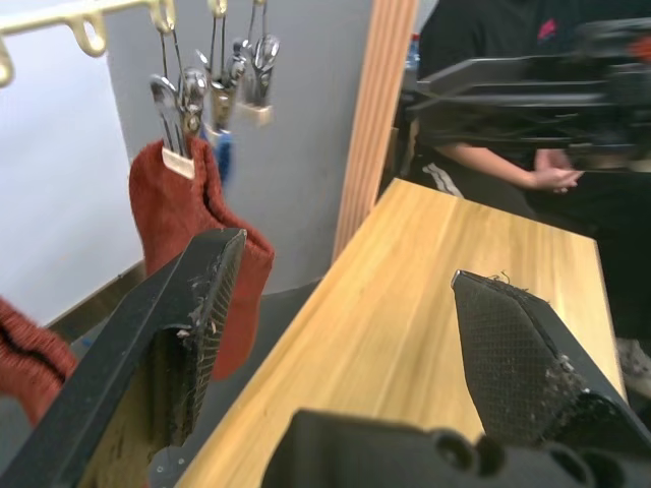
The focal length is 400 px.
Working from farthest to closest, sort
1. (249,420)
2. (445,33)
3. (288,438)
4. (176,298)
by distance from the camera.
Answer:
(445,33) > (249,420) > (176,298) > (288,438)

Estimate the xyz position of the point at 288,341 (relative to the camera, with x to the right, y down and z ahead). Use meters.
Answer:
(-0.033, 0.085, 0.358)

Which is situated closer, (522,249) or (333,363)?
(333,363)

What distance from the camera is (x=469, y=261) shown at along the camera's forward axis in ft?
1.46

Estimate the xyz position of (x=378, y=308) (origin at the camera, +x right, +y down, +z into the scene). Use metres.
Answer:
(0.051, 0.060, 0.380)

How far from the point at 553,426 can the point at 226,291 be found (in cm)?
6.2

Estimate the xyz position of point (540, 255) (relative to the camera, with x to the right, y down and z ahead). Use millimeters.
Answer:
(267, 12, 491)

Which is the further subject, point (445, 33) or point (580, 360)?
point (445, 33)

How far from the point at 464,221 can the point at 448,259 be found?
104 mm

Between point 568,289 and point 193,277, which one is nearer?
point 193,277

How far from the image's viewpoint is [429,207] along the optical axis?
52.8cm

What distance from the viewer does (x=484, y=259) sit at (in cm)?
45.4

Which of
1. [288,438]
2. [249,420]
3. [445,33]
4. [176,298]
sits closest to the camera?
[288,438]

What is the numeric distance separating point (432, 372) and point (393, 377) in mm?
32

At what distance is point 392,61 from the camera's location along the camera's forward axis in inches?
17.09

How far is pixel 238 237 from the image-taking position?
0.09 metres

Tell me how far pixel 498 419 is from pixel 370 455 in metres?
0.05

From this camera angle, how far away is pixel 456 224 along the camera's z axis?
0.50 m

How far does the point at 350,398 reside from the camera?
310 millimetres

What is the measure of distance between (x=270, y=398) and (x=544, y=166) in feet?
2.58

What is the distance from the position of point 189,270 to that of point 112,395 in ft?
0.08

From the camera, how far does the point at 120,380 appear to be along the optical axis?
0.05 meters

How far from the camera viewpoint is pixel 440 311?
371 mm
